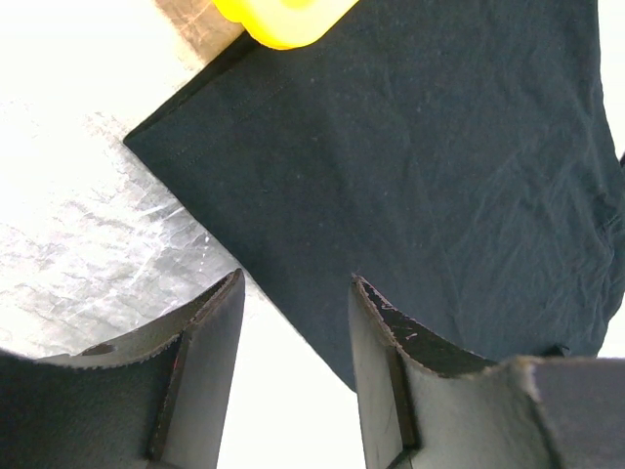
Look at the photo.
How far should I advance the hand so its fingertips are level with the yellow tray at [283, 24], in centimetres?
About 6cm.
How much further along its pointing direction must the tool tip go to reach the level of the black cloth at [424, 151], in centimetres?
Estimated 13cm.
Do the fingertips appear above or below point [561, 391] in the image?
In the image, the fingertips are above point [561, 391].
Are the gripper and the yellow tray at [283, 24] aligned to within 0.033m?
No
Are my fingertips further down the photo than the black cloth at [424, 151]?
Yes.
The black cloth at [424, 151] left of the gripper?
No
